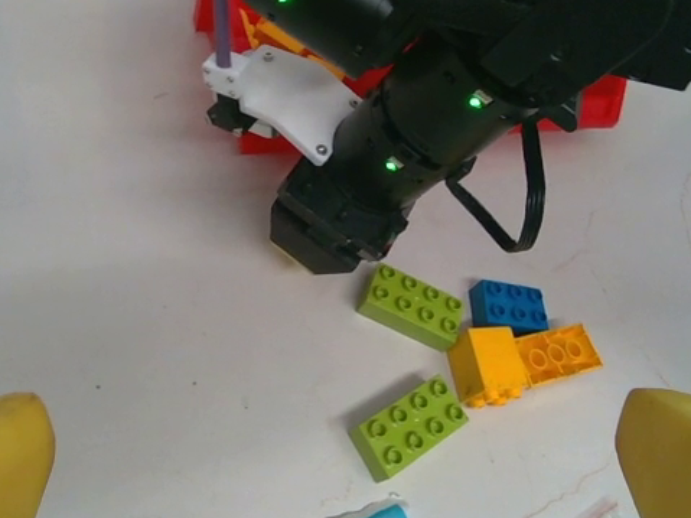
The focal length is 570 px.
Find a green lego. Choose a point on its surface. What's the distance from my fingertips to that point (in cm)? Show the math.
Where the fingertips would meet: pixel (333, 421), depth ~ 9.4 cm
Green lego: pixel (411, 426), depth ~ 31.8 cm
Ahead = object depth - fingertip depth = 31.8 - 9.4 = 22.4 cm
Right of the fingertips ~ 4.8 cm
Down from the fingertips ~ 8.7 cm
Total distance = sqrt(ahead**2 + right**2 + down**2) = sqrt(22.4**2 + 4.8**2 + 8.7**2) = 24.5 cm
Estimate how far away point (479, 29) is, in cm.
19.5
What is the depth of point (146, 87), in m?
0.42
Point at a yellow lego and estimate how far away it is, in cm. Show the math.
Position in the image: (488, 370)
Opposite edges: (474, 327), (498, 404)
Size in pixels = sqrt((498 - 474)**2 + (404 - 327)**2) = 81 px
Real size ~ 4.7 cm
Depth = focal length * real size / size in pixels = 570 * 4.7 / 81 = 33.1 cm
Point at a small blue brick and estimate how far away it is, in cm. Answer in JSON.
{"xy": [498, 303], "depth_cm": 37.8}
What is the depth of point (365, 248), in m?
0.29
